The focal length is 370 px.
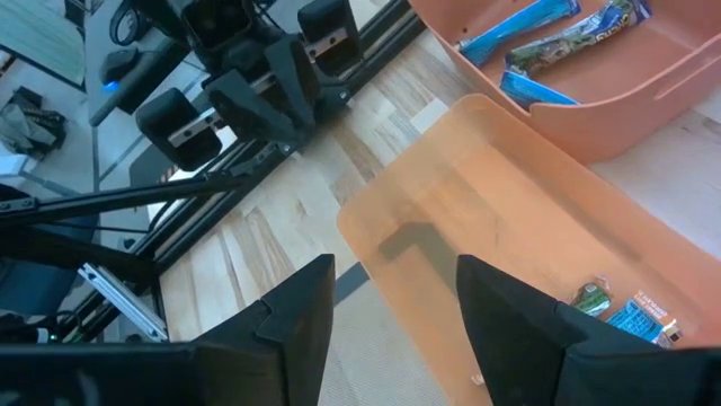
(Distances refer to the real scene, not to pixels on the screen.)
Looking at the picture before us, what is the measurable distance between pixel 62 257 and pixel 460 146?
52.1 centimetres

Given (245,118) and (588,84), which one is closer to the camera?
(245,118)

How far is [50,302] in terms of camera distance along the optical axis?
142.9cm

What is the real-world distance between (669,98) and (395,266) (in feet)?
0.86

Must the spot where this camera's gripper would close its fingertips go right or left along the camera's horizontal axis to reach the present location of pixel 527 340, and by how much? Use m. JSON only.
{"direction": "right", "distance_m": 0.021}

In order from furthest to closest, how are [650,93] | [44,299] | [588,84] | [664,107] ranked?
[44,299] → [588,84] → [664,107] → [650,93]

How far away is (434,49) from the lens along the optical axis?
0.47 meters

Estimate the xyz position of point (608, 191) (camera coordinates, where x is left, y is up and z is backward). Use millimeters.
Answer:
(-186, 9, -272)

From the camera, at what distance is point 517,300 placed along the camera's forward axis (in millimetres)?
75

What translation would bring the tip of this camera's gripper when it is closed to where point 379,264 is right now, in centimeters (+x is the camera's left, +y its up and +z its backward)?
(-0.9, -4.7, -28.5)

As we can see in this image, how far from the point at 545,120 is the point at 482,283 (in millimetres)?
221

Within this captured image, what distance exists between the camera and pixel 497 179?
14.37 inches

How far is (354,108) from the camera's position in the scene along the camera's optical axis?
50.3cm

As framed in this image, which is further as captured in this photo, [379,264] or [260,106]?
[379,264]

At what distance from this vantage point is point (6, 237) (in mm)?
421

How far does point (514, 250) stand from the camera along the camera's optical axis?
0.33m

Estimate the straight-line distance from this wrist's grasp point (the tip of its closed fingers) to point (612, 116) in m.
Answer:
0.22

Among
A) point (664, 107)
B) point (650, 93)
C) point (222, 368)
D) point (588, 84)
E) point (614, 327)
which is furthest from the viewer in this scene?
point (588, 84)

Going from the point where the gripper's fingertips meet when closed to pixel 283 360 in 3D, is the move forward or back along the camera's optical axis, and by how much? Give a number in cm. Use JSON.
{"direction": "back", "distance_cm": 4.9}

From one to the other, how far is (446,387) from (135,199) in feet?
1.41

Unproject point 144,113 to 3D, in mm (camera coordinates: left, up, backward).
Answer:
(161, 67, -269)

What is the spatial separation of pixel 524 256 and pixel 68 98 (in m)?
4.71

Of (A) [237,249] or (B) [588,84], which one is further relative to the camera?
(A) [237,249]

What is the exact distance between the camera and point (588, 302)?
0.891 ft

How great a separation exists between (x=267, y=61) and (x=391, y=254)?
0.731 ft

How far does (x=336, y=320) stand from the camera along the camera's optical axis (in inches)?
15.61

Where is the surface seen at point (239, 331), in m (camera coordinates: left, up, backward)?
(0.021, -0.022, -0.062)
